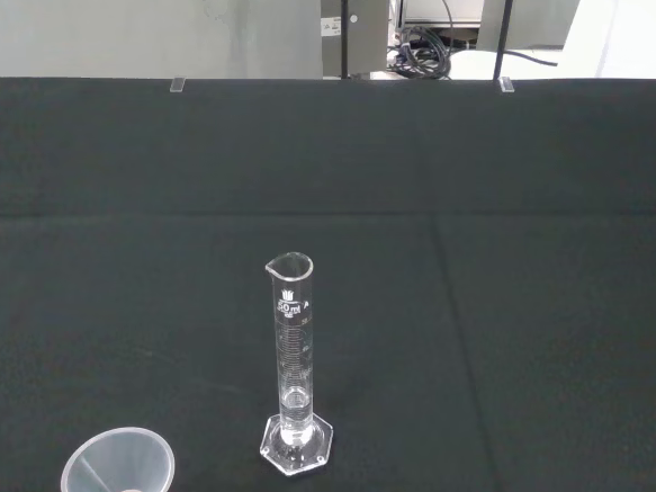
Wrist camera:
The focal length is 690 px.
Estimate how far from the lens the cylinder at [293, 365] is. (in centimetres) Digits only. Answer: 49.7
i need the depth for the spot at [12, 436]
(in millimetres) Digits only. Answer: 569
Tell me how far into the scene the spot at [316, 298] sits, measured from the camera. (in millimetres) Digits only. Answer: 694
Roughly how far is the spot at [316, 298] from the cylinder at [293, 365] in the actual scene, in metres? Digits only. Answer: 0.200
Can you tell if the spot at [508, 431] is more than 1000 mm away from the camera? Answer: Nope
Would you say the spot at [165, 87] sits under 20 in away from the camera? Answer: Nope
